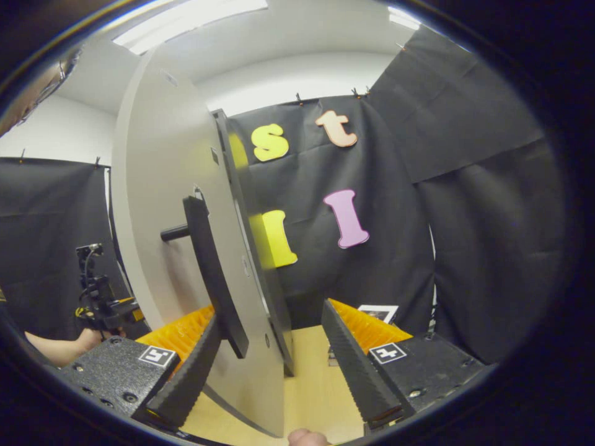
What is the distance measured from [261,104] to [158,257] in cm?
118.6

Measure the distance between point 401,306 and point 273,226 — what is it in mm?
706

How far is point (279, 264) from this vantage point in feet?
2.625

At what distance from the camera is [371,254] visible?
0.769 meters

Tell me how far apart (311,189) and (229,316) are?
76.2cm

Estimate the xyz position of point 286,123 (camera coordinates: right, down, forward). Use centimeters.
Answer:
(-3.8, -57.1, 89.9)

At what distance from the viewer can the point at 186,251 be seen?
0.474 ft

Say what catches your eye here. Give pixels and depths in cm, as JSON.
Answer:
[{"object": "handle", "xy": [207, 266], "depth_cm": 10.7}]

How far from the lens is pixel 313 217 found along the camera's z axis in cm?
81.6

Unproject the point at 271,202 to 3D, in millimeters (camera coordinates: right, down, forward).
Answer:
(-109, -98, 847)

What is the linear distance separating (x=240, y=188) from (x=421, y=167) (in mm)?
758

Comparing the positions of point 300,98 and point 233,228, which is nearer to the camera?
point 233,228

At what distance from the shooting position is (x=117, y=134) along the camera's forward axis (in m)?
0.085

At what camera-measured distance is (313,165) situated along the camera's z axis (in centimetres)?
84.6

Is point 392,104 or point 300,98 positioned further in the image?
point 300,98

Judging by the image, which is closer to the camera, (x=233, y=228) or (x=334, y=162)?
(x=233, y=228)

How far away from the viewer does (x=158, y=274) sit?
98 millimetres

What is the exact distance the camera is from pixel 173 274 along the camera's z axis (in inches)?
4.57
